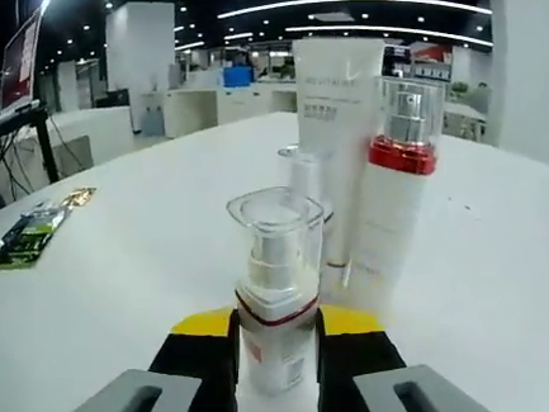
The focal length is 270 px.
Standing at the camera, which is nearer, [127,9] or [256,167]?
[256,167]

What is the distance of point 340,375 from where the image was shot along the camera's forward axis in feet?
0.214

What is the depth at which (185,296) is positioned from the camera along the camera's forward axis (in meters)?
0.209

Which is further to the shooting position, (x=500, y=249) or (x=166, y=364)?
(x=500, y=249)

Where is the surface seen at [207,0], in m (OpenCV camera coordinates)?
(-1.328, -3.980, 3.988)

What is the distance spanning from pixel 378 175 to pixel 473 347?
159 millimetres

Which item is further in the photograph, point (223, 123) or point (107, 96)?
point (107, 96)

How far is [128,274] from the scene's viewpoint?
228 millimetres

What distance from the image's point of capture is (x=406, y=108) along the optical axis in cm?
11.9

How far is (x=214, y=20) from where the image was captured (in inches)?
191.88

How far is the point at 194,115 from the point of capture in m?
3.643

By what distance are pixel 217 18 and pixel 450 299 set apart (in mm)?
6479

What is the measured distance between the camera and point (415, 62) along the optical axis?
4454 millimetres

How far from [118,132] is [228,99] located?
1.432m

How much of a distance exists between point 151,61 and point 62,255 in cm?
482.4

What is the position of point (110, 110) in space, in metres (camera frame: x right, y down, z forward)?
(-1.252, -0.709, 1.682)

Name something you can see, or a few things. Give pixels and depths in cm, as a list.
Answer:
- pillar (141, 57): 368.5 cm
- tall white tube (337, 121): 14.8 cm
- small white pump bottle (277, 298): 9.5 cm
- smaller bottle (301, 166): 14.6 cm
- red collar (401, 156): 12.1 cm

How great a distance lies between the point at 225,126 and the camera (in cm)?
82.8
